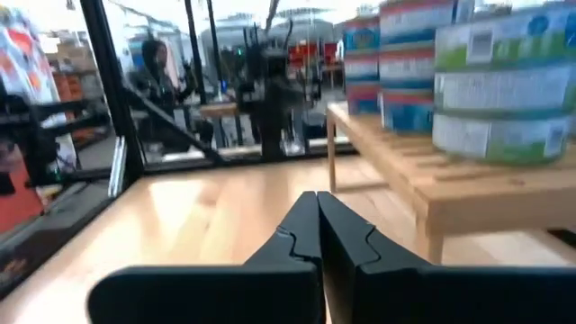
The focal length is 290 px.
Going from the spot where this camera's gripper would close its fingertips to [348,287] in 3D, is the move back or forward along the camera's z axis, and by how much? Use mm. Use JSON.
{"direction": "back", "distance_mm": 41}

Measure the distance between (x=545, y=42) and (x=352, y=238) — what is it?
0.693 ft

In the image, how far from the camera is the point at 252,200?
61.6 centimetres

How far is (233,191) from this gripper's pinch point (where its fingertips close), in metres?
0.58

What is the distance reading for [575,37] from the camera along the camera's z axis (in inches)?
7.29

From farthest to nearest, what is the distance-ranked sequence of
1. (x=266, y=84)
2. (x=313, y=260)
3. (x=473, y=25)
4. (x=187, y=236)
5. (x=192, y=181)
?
(x=192, y=181)
(x=266, y=84)
(x=187, y=236)
(x=473, y=25)
(x=313, y=260)

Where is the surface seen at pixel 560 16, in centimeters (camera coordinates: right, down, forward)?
(17.2, -9.1, 18.2)

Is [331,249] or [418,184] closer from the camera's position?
[331,249]

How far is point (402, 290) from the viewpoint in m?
0.04

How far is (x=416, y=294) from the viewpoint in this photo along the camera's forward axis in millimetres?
38

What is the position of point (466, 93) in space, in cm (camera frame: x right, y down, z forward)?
(13.1, -5.0, 21.0)

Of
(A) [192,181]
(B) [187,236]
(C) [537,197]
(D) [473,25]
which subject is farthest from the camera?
(A) [192,181]

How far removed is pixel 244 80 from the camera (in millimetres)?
591

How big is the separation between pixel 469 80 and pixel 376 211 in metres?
0.34

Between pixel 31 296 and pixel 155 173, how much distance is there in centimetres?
47.3

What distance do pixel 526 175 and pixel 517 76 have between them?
66 millimetres

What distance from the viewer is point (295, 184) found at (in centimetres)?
67.6

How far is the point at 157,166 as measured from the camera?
84.4cm

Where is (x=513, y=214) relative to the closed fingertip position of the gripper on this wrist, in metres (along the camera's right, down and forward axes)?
(0.128, 0.013, 0.066)

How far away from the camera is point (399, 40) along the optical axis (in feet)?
0.99

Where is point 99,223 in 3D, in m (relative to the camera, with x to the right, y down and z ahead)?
(-0.369, 0.122, 0.576)

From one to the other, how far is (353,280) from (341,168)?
0.67 metres

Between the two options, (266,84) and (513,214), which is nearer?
(513,214)

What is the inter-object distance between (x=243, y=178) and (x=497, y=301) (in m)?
0.72

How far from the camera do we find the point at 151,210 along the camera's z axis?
24.10 inches

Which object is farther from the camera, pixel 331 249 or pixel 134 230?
pixel 134 230

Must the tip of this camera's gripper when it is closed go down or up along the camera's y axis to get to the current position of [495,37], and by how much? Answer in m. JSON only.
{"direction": "up", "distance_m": 0.102}
